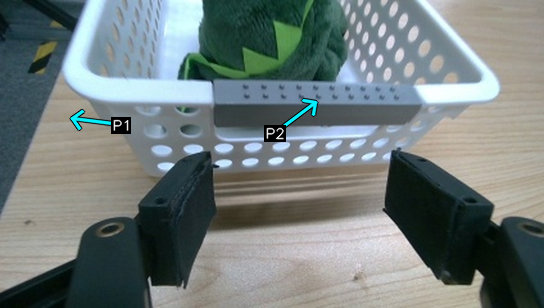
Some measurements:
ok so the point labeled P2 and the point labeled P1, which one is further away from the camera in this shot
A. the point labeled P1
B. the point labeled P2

A. the point labeled P1

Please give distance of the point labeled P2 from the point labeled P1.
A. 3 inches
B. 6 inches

B. 6 inches

